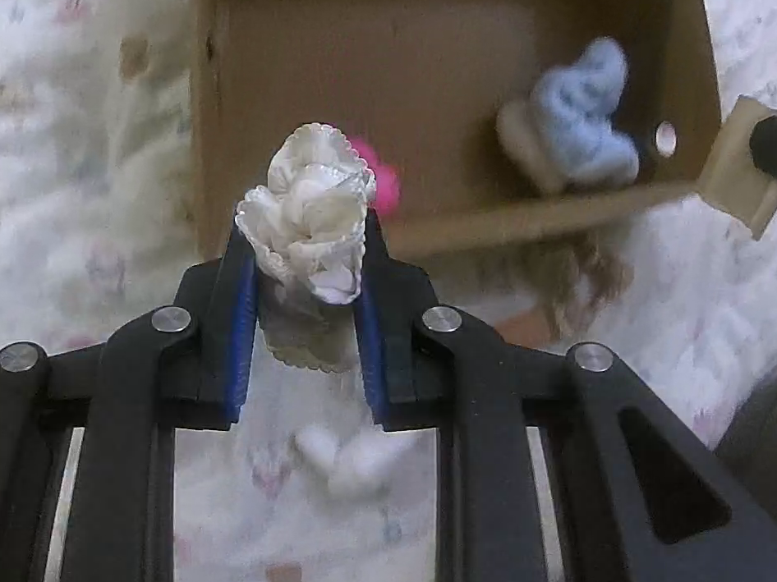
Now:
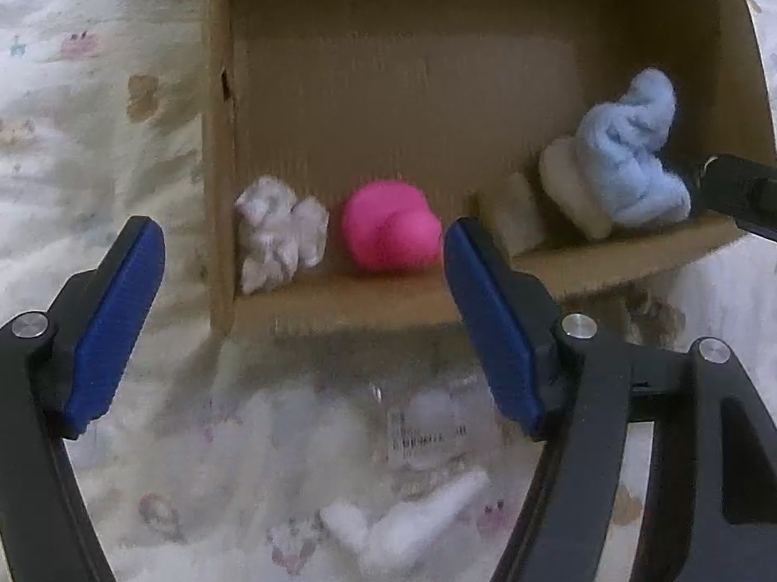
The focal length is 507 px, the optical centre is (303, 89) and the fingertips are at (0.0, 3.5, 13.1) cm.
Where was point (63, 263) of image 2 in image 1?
[64, 211]
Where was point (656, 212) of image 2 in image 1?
[607, 171]
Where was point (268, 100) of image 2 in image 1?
[249, 60]
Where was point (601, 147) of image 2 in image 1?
[554, 108]
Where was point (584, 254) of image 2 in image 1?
[535, 206]
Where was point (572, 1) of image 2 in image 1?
out of view
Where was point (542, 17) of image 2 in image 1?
out of view
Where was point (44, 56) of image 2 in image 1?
[42, 21]
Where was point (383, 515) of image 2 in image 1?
[351, 440]
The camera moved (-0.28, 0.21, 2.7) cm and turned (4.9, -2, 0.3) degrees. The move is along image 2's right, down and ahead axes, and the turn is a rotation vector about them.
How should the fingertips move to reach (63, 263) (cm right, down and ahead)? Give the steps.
Match in image 1: (64, 211)
Lens distortion: too large to triangulate
Depth by eye ≈ 21.7 cm
Right of the camera ≈ -11.7 cm
Down from the camera ≈ 8.5 cm
From the fingertips = (right, down, depth) − fingertips = (-11.7, 8.5, 21.7) − (0.0, 3.5, 13.1) = (-11.7, 5.0, 8.6) cm
Between the fingers? no
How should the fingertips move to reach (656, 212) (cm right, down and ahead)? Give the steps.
Match in image 1: (607, 171)
Lens distortion: too large to triangulate
Depth by eye ≈ 21.1 cm
Right of the camera ≈ 18.4 cm
Down from the camera ≈ 6.4 cm
From the fingertips = (right, down, depth) − fingertips = (18.4, 6.4, 21.1) − (0.0, 3.5, 13.1) = (18.4, 2.9, 8.0) cm
Between the fingers? no
